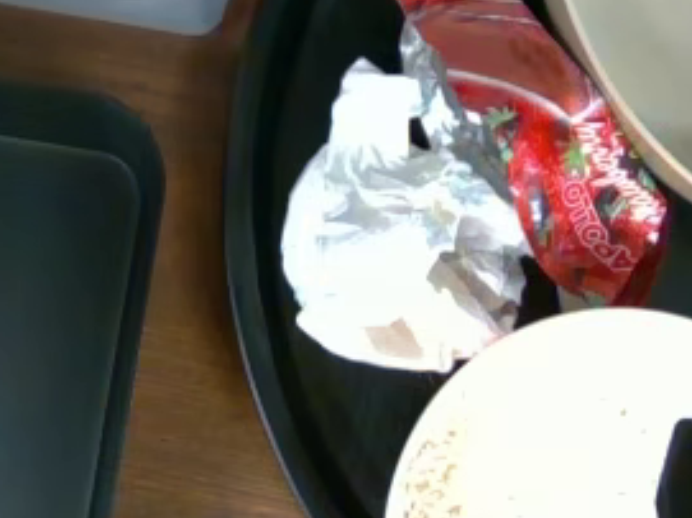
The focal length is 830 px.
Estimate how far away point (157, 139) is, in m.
0.27
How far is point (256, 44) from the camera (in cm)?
26.4
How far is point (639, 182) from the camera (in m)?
0.24
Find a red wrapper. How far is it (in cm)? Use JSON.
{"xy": [588, 197], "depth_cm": 24.1}
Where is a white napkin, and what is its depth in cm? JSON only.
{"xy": [402, 241], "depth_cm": 23.1}
